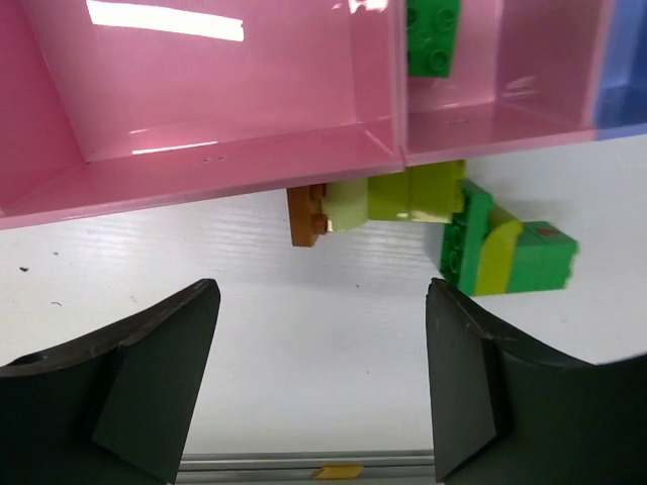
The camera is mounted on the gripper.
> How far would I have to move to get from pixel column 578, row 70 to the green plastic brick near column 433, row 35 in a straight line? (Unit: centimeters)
6.1
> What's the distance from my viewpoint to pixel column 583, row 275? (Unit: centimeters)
27.0
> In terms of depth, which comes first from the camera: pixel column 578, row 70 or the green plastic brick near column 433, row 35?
pixel column 578, row 70
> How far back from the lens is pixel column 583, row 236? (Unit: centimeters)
25.7
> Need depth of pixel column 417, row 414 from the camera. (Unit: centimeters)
31.4
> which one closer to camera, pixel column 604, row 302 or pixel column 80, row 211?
pixel column 80, row 211
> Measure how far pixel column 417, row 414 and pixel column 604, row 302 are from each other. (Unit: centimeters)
16.1
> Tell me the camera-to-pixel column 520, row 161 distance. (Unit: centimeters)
22.9
